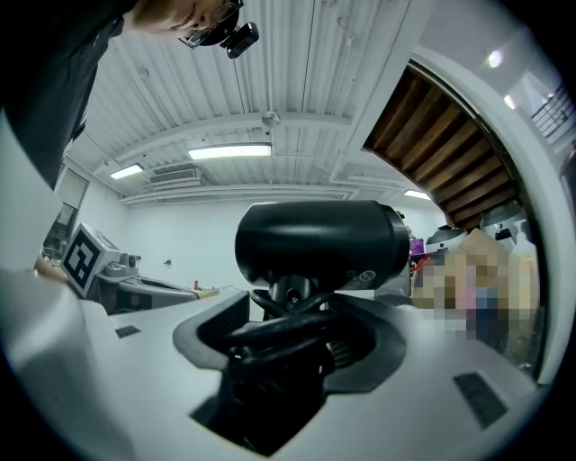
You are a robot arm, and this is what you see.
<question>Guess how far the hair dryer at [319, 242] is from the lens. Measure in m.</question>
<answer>0.094 metres</answer>
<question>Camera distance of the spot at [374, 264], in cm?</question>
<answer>9.0 centimetres</answer>
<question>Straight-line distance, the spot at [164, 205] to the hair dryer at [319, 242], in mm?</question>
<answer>4080 millimetres</answer>
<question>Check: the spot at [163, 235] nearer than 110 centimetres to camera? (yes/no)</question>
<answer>No</answer>
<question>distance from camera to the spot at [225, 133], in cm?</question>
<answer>166.9 centimetres</answer>
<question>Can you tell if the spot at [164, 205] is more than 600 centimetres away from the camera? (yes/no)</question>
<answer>No</answer>
